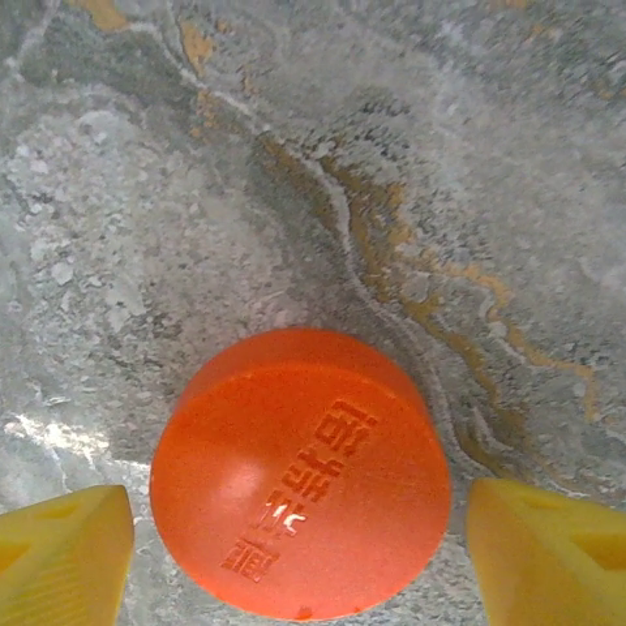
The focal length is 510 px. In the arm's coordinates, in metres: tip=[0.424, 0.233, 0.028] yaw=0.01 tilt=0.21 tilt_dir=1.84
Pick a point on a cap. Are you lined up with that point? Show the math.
Cap: pixel (300, 470)
Where the gripper would land: (299, 506)
Offset right in the image ≈ 0.000 m
Offset up in the image ≈ 0.013 m
Image right, in the arm's axes = (cos(yaw), sin(yaw)) = (cos(0.01), sin(0.01)) = (1.000, 0.010)
Image up, in the arm's axes = (-sin(yaw), cos(yaw)) = (-0.010, 1.000)
Move = offset right · image right + offset up · image up = 0.000 · (1.000, 0.010) + 0.013 · (-0.010, 1.000) = (0.000, 0.013) m
New position = tip + move = (0.424, 0.233) + (0.000, 0.013) = (0.424, 0.246) m
Length of the move = √(0.000² + 0.013²) = 0.013 m
Lined up (within 0.02 m)? 0.013 < 0.02, so yes
